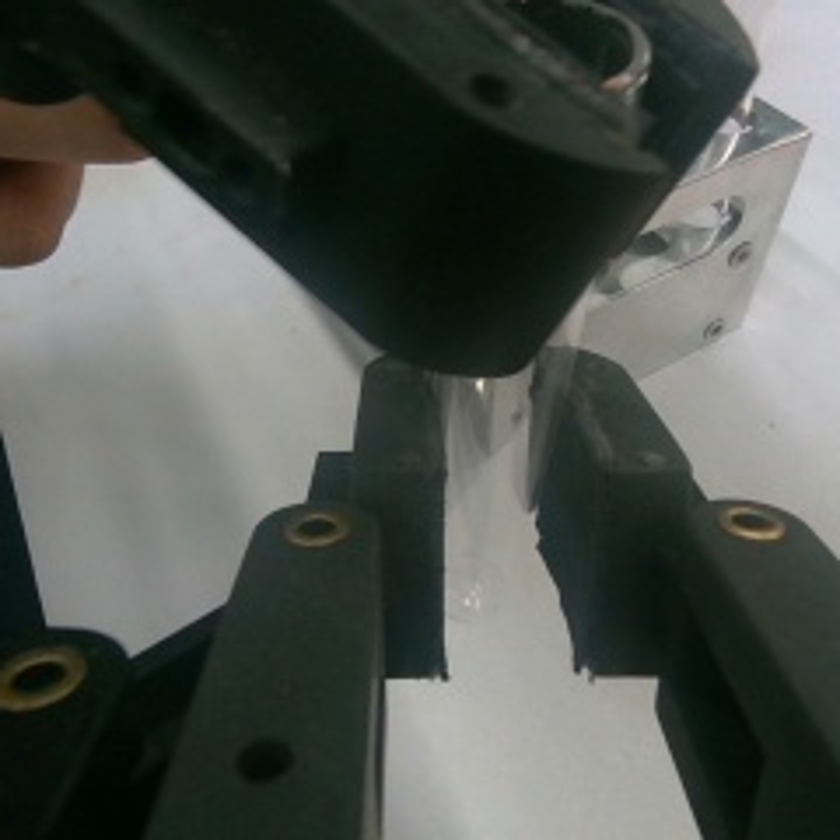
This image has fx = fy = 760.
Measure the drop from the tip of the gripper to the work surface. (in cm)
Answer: 9.8
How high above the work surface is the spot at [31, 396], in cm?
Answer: 0.0
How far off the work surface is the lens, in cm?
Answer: 19.0
